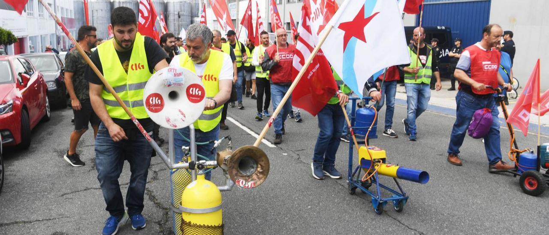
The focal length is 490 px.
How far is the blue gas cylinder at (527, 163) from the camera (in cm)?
558.2
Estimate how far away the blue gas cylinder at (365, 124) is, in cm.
494.9
